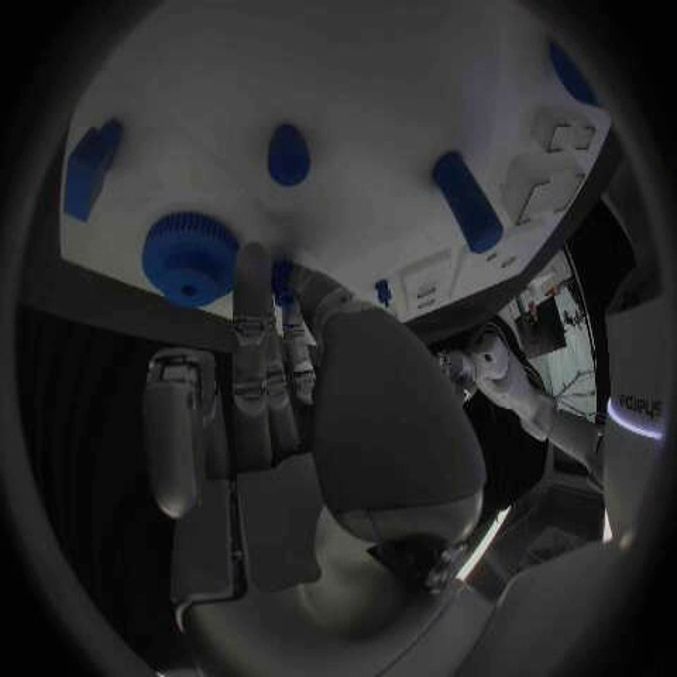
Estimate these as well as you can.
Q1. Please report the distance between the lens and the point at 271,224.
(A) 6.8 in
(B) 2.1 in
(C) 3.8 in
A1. C

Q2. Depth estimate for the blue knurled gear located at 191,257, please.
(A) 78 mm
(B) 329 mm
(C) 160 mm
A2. A

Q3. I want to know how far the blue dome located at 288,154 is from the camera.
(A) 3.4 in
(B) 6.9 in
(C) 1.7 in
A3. C

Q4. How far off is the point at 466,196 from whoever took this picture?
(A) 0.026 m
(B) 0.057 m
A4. B

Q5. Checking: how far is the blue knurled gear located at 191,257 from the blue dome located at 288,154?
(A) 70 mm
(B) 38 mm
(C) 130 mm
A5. A

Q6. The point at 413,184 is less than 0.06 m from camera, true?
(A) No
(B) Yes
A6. A

